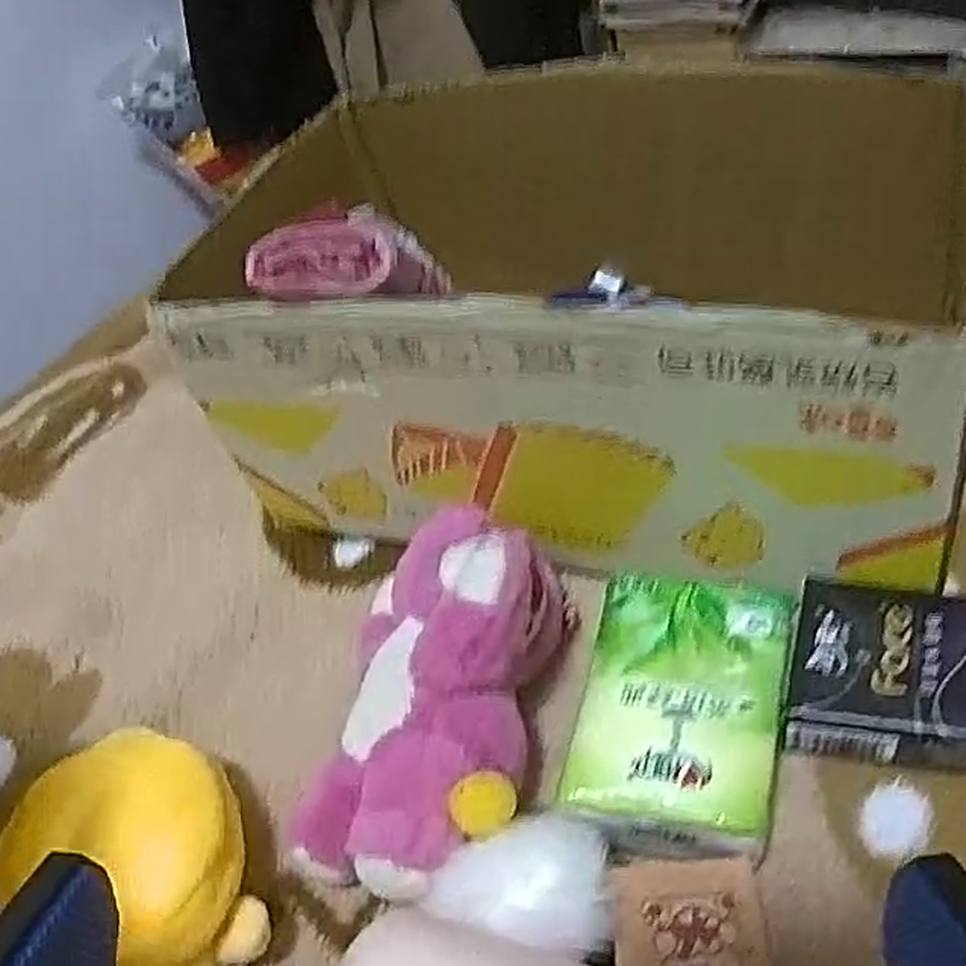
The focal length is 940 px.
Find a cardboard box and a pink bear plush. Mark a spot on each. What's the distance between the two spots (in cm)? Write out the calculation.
Cardboard box: at (777, 427), depth ≈ 21.7 cm
Pink bear plush: at (467, 620), depth ≈ 23.6 cm
Offset across the image ≈ 8.9 cm
Depth offset = 23.6 − 21.7 = 1.9 cm
Straight-line distance = √(offset across the image² + depth offset²) = √(8.9² + 1.9²) = 9.1 cm
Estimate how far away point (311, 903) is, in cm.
25.4
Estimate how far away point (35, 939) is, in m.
0.085
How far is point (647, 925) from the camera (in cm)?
20.6
